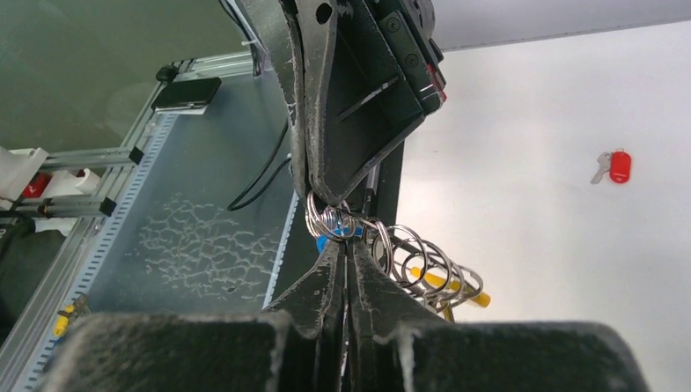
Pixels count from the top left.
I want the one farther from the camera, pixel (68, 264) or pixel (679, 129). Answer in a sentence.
Pixel (68, 264) is the more distant one.
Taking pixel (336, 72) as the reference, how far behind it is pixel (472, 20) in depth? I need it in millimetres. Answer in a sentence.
My estimate is 542 millimeters.
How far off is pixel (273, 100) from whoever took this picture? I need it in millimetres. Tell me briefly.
754 millimeters.
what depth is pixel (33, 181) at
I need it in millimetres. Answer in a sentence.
I'd estimate 872 millimeters.
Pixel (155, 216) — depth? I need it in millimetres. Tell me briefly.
About 676 millimeters from the camera.
